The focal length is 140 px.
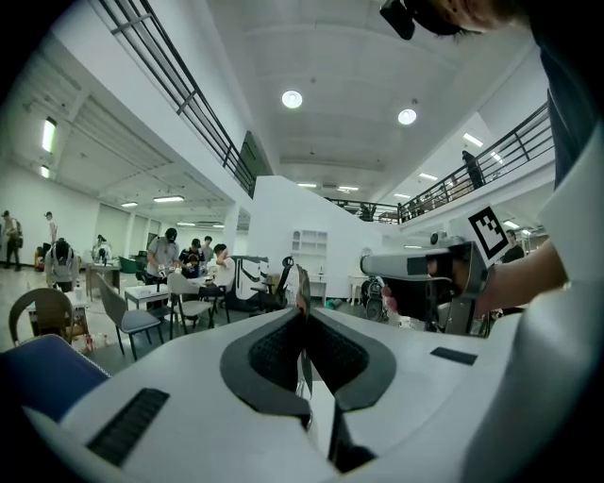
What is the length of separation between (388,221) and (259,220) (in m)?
6.25

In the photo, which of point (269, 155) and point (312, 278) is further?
point (269, 155)

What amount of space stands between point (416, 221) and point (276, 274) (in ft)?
18.48

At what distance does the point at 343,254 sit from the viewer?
4305mm

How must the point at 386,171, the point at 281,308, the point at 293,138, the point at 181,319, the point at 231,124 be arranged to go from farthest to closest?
the point at 386,171 > the point at 293,138 > the point at 231,124 > the point at 281,308 > the point at 181,319

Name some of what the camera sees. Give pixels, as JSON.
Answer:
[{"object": "tea bag", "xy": [303, 280]}]

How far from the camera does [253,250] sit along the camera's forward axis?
428.5 centimetres

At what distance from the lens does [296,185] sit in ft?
15.53

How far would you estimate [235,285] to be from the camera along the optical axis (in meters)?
2.82

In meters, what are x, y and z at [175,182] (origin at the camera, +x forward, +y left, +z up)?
(2.817, 3.290, 1.494)

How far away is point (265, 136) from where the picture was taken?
4.89 meters

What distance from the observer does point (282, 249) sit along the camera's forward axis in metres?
4.28

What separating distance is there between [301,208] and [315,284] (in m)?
2.43

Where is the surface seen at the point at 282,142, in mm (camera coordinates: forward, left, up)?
(5948, 957, 4591)

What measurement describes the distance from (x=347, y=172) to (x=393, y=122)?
12.881ft

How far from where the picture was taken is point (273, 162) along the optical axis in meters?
6.51

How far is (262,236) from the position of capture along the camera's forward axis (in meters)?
4.37

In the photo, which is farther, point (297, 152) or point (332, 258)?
point (297, 152)
